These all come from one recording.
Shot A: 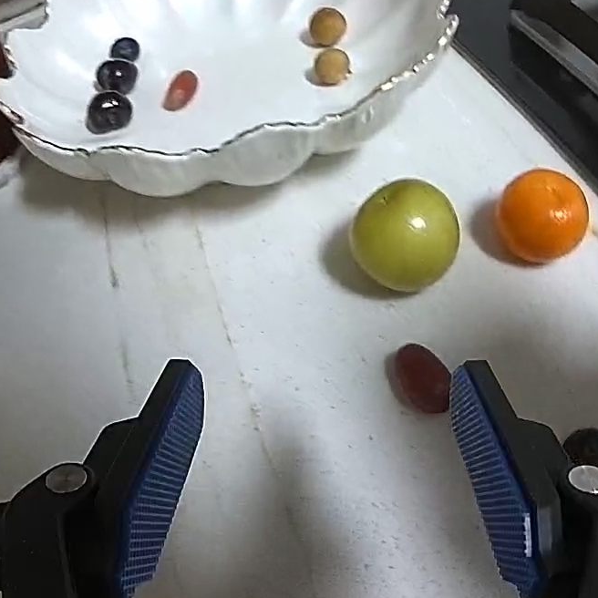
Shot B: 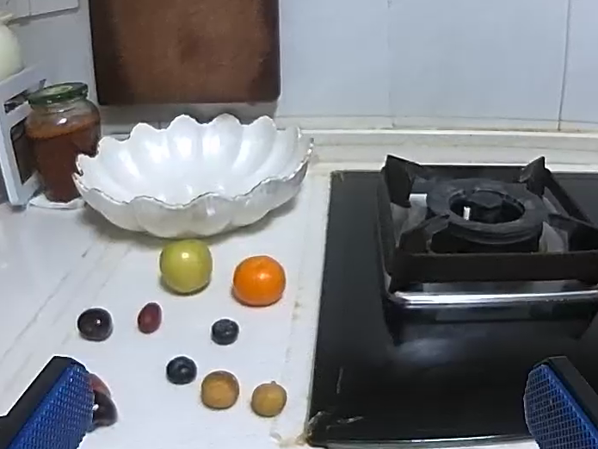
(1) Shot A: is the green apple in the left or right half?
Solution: right
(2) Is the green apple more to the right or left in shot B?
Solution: left
